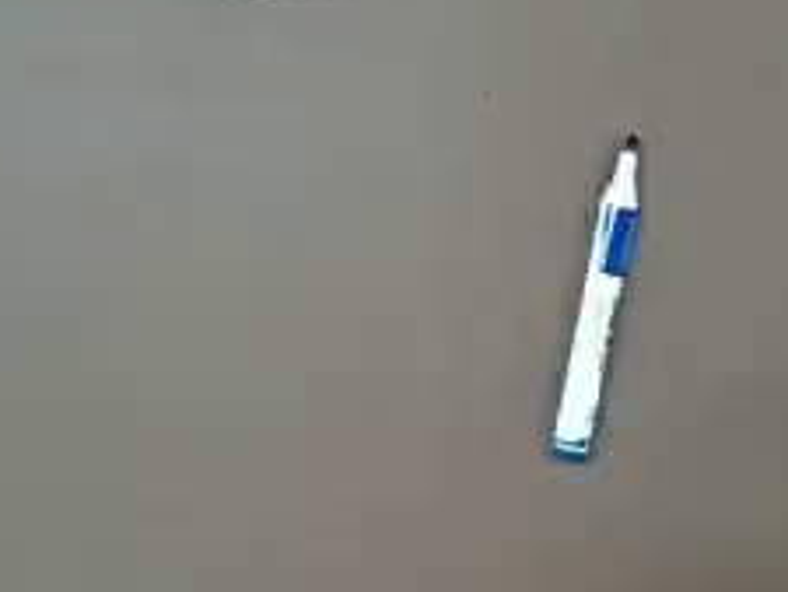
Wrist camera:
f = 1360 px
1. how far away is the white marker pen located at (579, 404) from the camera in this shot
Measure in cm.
Approx. 56.5 centimetres.
